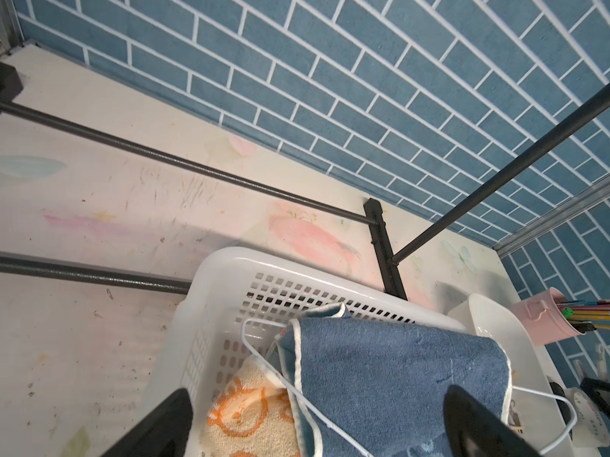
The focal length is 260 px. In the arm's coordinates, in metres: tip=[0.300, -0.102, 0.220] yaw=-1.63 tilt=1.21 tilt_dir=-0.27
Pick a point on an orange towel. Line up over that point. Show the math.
Orange towel: pixel (245, 411)
Spot straight below the gripper: (223, 431)
Offset right in the image ≈ 0.015 m
Offset up in the image ≈ 0.014 m
Image right, in the arm's axes = (cos(yaw), sin(yaw)) = (cos(-1.63), sin(-1.63)) = (-0.059, -0.998)
Image up, in the arm's axes = (-sin(yaw), cos(yaw)) = (0.998, -0.059)
Move = offset right × image right + offset up × image up = 0.015 × (-0.059, -0.998) + 0.014 × (0.998, -0.059) = (0.013, -0.016) m
New position = tip + move = (0.300, -0.102) + (0.013, -0.016) = (0.313, -0.118) m
Distance to move = √(0.013² + (-0.016)²) = 0.021 m
Lined up before moving (within 0.02 m)? 0.021 ≥ 0.02, so no
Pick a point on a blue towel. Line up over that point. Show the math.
Blue towel: pixel (386, 368)
Spot straight below the gripper: (223, 431)
Offset right in the image ≈ 0.141 m
Offset up in the image ≈ 0.052 m
Image right, in the arm's axes = (cos(yaw), sin(yaw)) = (cos(-1.63), sin(-1.63)) = (-0.059, -0.998)
Image up, in the arm's axes = (-sin(yaw), cos(yaw)) = (0.998, -0.059)
Move = offset right × image right + offset up × image up = 0.141 × (-0.059, -0.998) + 0.052 × (0.998, -0.059) = (0.044, -0.144) m
New position = tip + move = (0.300, -0.102) + (0.044, -0.144) = (0.344, -0.246) m
Distance to move = √(0.044² + (-0.144)²) = 0.151 m
Lined up before moving (within 0.02 m)? 0.151 ≥ 0.02, so no
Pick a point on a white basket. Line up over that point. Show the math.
White basket: pixel (236, 261)
Spot straight below the gripper: (223, 431)
Offset right in the image ≈ -0.025 m (measured parallel to the ground, though from here the point appears right of the landing spot)
Offset up in the image ≈ 0.112 m
Image right, in the arm's axes = (cos(yaw), sin(yaw)) = (cos(-1.63), sin(-1.63)) = (-0.059, -0.998)
Image up, in the arm's axes = (-sin(yaw), cos(yaw)) = (0.998, -0.059)
Move = offset right × image right + offset up × image up = -0.025 × (-0.059, -0.998) + 0.112 × (0.998, -0.059) = (0.113, 0.018) m
New position = tip + move = (0.300, -0.102) + (0.113, 0.018) = (0.413, -0.084) m
Distance to move = √(0.113² + 0.018²) = 0.114 m
Lined up before moving (within 0.02 m)? 0.114 ≥ 0.02, so no
